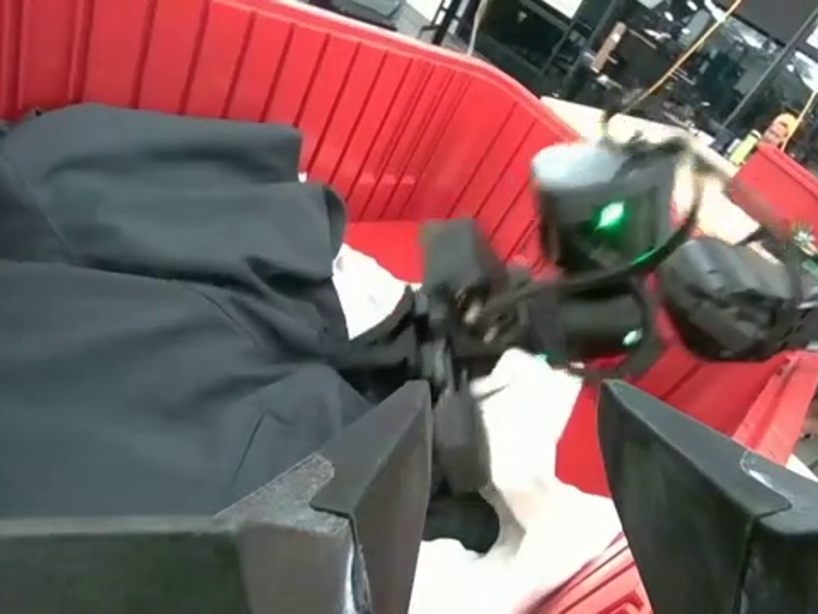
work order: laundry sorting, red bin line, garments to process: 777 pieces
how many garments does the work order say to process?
777 pieces
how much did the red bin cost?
can't tell from the photo
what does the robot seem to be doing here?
looks like handling clothes or fabric in a bin
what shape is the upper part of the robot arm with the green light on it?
roughly cylindrical
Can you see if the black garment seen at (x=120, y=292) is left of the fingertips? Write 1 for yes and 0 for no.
1
